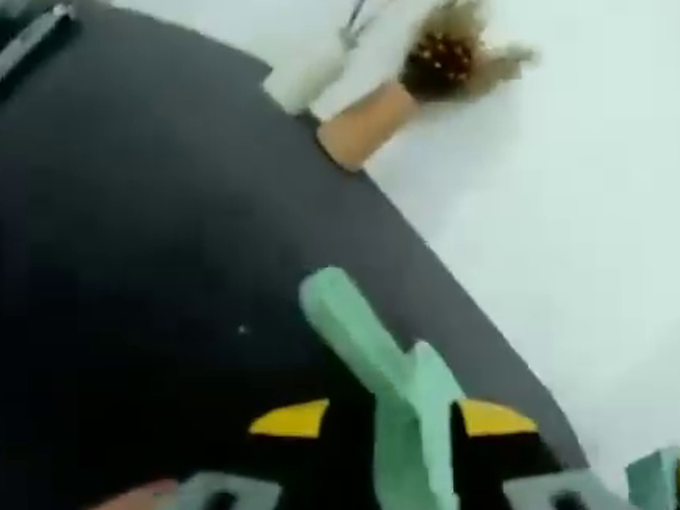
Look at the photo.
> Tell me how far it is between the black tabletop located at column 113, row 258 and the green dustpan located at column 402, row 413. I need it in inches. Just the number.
4.5
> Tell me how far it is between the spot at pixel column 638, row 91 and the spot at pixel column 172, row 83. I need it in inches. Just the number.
31.2
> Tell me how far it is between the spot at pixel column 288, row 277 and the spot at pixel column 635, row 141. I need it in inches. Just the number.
28.5
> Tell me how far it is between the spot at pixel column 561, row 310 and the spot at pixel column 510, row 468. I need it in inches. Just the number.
28.4
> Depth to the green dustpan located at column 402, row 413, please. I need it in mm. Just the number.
94
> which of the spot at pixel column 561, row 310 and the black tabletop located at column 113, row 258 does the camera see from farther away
spot at pixel column 561, row 310
